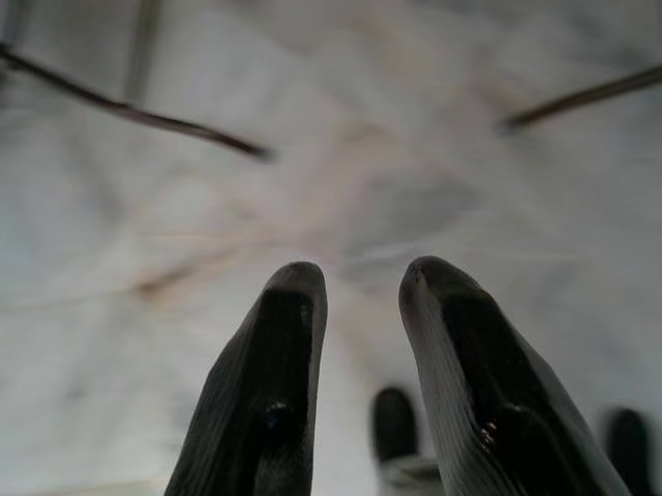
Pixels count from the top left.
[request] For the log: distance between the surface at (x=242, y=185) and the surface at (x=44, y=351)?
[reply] ~49.5 cm.
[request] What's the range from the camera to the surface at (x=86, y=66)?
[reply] ~90.1 cm.
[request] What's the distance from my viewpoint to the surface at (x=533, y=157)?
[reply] ~79.3 cm.
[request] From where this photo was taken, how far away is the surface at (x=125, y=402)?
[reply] ~76.8 cm.
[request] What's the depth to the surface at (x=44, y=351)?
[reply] ~80.3 cm.
